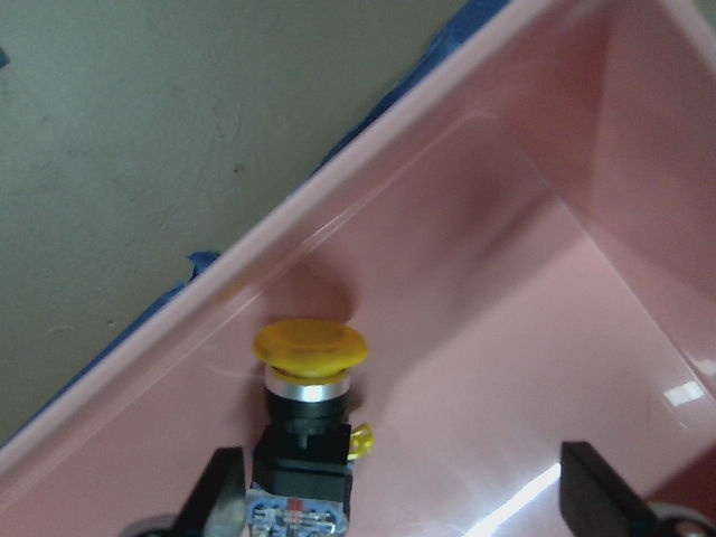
- The button located at <304, 425> and pixel <171, 178>: distance? In centimetres, please. No need to be exact. Digits only.
= 10
- What's the camera depth reading for pixel <233, 175>? In centimetres, please. No need to be exact. Digits only.
= 19
- Compute the depth of the button located at <304, 425> in camera coordinates. In centimetres, please. No need to be exact. Digits only.
= 17
- What depth would a depth sensor at the camera report for pixel <257, 482>? In centimetres, please. No need to be exact. Digits only.
= 18
- How far away does pixel <129, 66> sit from the point where this was shot? In centimetres, please. No need to be exact. Digits only.
= 18
- What's the distance from my viewpoint to pixel <667, 443>? In centimetres, please. No need to be exact. Digits only.
= 20
- So how far away from us is pixel <171, 178> in this picture? In centimetres, please. No need to be exact. Digits only.
= 19
- I want to know how far pixel <446, 29> is from the camera. In centimetres, please. No need to be exact. Digits only.
= 18
